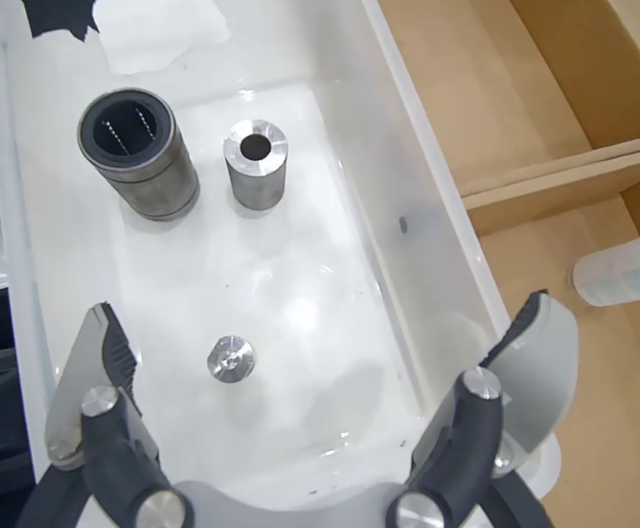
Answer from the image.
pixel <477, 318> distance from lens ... 158 mm
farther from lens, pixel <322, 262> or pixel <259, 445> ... Pixel <322, 262>
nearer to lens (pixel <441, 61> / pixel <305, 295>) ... Pixel <305, 295>
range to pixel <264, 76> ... 266 mm
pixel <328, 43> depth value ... 238 mm
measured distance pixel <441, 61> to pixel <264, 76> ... 154 mm
